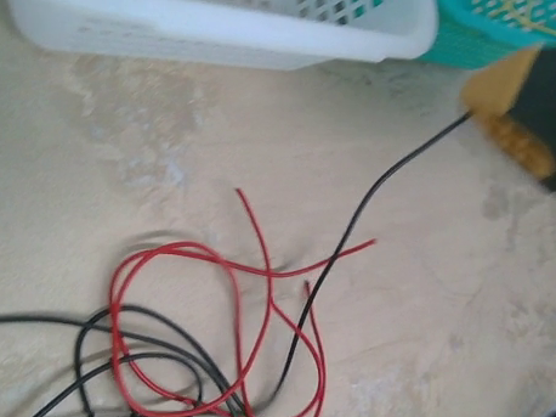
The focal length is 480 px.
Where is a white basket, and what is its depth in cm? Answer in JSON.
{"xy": [255, 29], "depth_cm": 21.4}
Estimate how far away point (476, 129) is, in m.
0.517
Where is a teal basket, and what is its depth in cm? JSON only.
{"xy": [480, 32], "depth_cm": 34.0}
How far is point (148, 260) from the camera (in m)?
0.281
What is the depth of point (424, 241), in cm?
44.1
